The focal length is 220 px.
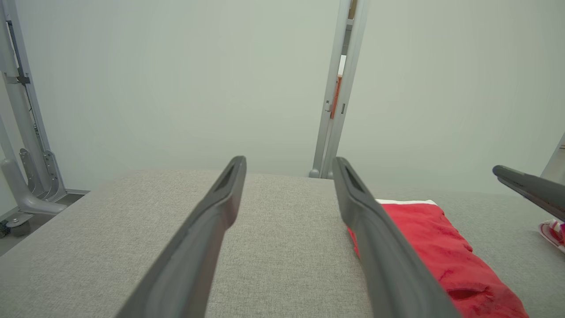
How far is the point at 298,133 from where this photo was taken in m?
0.783

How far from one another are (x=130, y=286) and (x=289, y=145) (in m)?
0.627

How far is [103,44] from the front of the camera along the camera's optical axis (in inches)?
25.62

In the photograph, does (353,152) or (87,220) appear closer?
(87,220)

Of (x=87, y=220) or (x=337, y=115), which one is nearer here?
(x=87, y=220)

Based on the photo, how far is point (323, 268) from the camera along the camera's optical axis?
270mm

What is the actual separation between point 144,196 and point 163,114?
0.448m

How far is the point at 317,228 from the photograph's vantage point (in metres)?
0.334

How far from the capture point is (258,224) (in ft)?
1.087

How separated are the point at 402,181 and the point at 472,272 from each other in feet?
2.259

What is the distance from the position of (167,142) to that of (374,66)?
2.501ft

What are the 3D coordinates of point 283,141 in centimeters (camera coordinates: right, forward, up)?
(0.4, 79.2, 3.7)

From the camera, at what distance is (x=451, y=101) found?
0.741 metres

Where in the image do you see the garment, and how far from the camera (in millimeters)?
(437,247), 253 millimeters

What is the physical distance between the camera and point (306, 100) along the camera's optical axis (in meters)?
0.739

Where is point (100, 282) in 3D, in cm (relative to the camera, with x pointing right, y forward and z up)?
(-20.1, 22.7, -14.6)

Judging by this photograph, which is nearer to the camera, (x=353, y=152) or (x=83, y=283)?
(x=83, y=283)

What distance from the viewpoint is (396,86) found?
0.719m
